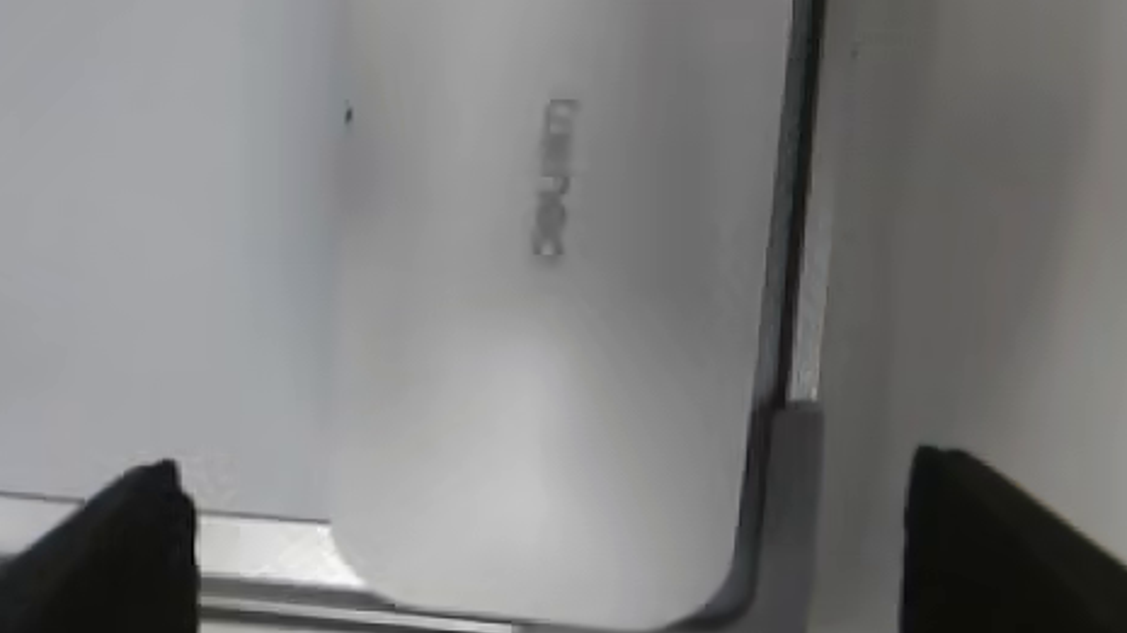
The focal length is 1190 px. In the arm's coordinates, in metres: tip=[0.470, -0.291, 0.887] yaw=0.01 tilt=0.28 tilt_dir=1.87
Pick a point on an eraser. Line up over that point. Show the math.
Eraser: pixel (565, 190)
Spot straight below the gripper: (569, 390)
Gap right in the picture ≈ -0.001 m
Gap up in the picture ≈ 0.031 m
Picture right, in the arm's axes = (cos(yaw), sin(yaw)) = (cos(0.01), sin(0.01)) = (1.000, 0.010)
Picture up, in the arm's axes = (-sin(yaw), cos(yaw)) = (-0.010, 1.000)
Move = gap right × picture right + gap up × picture up = -0.001 × (1.000, 0.010) + 0.031 × (-0.010, 1.000) = (-0.001, 0.031) m
Target = tip + move = (0.470, -0.291) + (-0.001, 0.031) = (0.469, -0.260) m
Length of the move = √((-0.001)² + 0.031²) = 0.031 m
Lined up before moving (within 0.02 m)? 0.031 ≥ 0.02, so no
